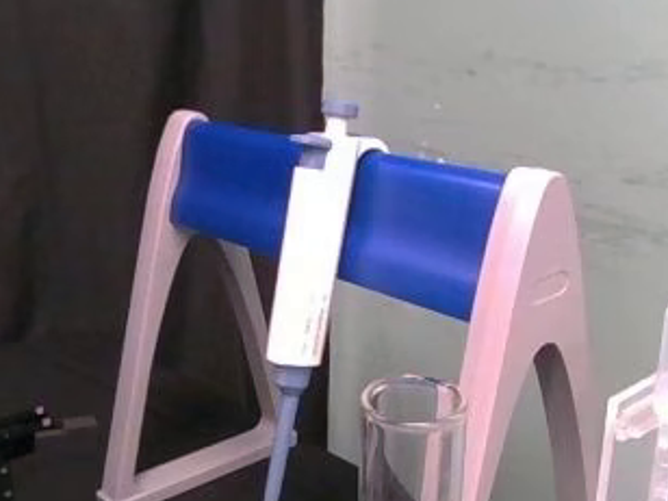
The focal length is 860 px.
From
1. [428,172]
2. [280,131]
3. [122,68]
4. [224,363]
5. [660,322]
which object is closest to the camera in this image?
[428,172]

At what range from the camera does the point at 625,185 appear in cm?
77.0

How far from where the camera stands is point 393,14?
908 mm

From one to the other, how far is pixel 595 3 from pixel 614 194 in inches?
6.69

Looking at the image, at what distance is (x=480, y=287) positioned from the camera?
0.379 metres

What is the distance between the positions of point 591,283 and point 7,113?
58.2 centimetres

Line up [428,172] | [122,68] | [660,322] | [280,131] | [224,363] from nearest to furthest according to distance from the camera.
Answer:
1. [428,172]
2. [660,322]
3. [122,68]
4. [280,131]
5. [224,363]

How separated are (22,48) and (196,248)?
294 millimetres

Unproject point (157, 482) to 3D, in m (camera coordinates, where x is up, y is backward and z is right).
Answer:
(-0.171, -0.624, -0.130)

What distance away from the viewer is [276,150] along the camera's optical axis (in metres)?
0.498

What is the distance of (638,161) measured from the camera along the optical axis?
75.6 centimetres

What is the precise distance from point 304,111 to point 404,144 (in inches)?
4.68

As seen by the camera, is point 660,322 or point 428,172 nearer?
point 428,172

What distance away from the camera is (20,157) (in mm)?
841

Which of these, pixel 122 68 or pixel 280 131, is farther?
pixel 280 131

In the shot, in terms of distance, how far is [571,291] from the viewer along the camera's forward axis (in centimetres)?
39.9

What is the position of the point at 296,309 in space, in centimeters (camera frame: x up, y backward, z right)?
(-3.0, -43.6, -1.9)

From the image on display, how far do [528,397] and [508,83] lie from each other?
328 millimetres

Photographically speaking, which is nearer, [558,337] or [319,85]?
[558,337]

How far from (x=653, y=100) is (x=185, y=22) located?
46.7 cm

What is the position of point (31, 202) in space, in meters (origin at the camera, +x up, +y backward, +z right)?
(0.048, -0.861, -0.304)

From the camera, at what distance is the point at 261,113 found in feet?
3.105

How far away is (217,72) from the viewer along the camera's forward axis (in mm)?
912
